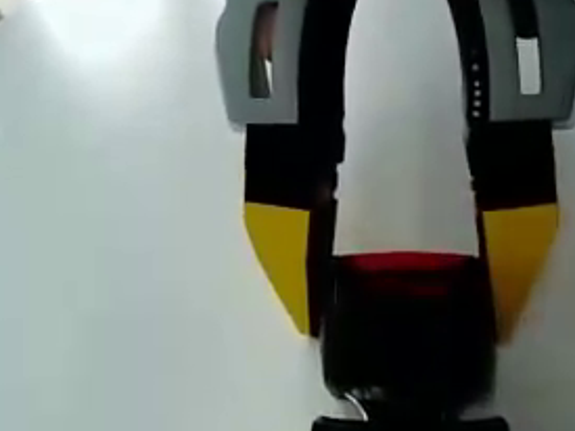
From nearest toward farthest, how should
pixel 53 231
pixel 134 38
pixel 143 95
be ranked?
pixel 53 231, pixel 143 95, pixel 134 38

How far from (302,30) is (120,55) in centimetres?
26.4

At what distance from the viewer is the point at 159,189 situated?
0.208 m

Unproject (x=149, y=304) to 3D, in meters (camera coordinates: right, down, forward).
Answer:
(-0.056, 0.033, 0.168)

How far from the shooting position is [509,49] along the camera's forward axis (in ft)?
0.309

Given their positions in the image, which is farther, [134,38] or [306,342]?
[134,38]

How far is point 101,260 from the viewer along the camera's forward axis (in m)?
0.189

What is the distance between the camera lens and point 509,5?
9.0cm

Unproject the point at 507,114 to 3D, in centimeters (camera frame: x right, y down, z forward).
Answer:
(5.3, -2.7, 9.9)

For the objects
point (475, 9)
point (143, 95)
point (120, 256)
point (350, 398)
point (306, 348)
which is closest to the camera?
point (475, 9)

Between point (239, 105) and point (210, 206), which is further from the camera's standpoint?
point (210, 206)

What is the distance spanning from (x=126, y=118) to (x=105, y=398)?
0.168m

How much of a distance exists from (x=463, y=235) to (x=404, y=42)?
0.480 feet

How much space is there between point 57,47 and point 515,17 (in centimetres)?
43.7

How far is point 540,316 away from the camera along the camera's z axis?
0.130 meters

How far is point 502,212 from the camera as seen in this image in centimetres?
10.5

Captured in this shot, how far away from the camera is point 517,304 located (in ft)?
0.375

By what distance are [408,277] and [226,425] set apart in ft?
0.249

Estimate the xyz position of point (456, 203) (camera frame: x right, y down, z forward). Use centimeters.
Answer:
(6.7, -0.5, 16.6)

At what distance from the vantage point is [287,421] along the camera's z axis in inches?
5.06

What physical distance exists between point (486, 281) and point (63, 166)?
0.238m

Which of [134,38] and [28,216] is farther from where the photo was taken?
[134,38]

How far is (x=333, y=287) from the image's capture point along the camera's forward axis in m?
0.130
